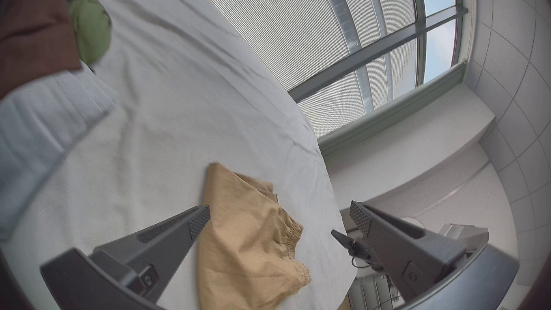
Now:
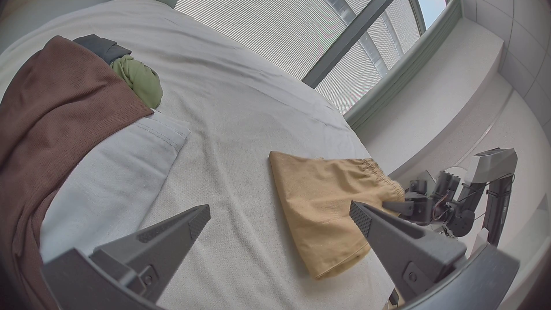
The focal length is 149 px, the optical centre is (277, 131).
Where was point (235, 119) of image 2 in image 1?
[183, 107]
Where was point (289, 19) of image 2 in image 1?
[296, 27]
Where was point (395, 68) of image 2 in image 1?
[381, 109]
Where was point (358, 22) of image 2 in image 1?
[360, 55]
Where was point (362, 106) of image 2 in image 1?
[337, 135]
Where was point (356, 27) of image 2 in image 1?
[357, 58]
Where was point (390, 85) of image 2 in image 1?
[371, 124]
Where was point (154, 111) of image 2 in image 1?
[85, 67]
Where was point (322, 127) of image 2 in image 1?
[290, 145]
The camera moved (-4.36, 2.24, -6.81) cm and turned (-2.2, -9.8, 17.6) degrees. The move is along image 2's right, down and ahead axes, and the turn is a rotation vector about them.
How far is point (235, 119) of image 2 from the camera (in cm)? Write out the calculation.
In image 1: (183, 107)
Lens distortion: too large to triangulate
Depth by eye ≈ 35.6 cm
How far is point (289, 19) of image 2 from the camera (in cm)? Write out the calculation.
In image 1: (296, 27)
Lens distortion: too large to triangulate
Depth by eye ≈ 105.2 cm
